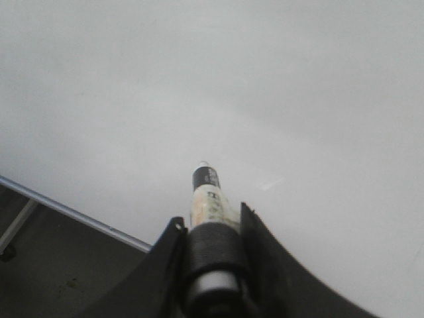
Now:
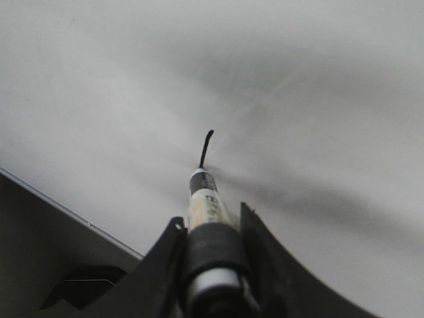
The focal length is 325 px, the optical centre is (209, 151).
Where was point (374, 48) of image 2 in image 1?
[317, 18]
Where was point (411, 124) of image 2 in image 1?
[341, 55]
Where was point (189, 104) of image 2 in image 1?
[221, 74]
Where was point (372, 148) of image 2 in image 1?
[326, 75]
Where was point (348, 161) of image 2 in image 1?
[315, 88]
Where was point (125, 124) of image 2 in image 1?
[173, 103]
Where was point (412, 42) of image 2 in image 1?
[332, 12]
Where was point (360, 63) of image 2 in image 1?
[312, 27]
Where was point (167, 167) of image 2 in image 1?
[200, 132]
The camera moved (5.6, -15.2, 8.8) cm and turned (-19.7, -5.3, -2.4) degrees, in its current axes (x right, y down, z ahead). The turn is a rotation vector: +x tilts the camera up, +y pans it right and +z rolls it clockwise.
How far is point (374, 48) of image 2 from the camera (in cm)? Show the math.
Same point in image 1: (317, 18)
Lens distortion: small
Corrected for the turn = (317, 18) rotated by (19.7, 5.3, 2.4) degrees = (394, -144)
Disparity in y = -144 − 48 = -192 px
Pixels from centre = -144 − 151 = -295 px
Depth = (focal length × move down − pixels from centre × move ahead) ÷ disparity = (325 × (-15.2) − (-295) × 8.8) ÷ (-192) = (-4940 − (-2596)) ÷ (-192) = -2344 ÷ (-192) = 12.2 cm
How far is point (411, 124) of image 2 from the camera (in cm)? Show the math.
Same point in image 1: (341, 55)
Lens distortion: small
Corrected for the turn = (341, 55) rotated by (19.7, 5.3, 2.4) degrees = (415, -87)
Disparity in y = -87 − 124 = -211 px
Pixels from centre = -87 − 151 = -238 px
Depth = (focal length × move down − pixels from centre × move ahead) ÷ disparity = (325 × (-15.2) − (-238) × 8.8) ÷ (-211) = (-4940 − (-2094.4)) ÷ (-211) = -2845.6 ÷ (-211) = 13.5 cm
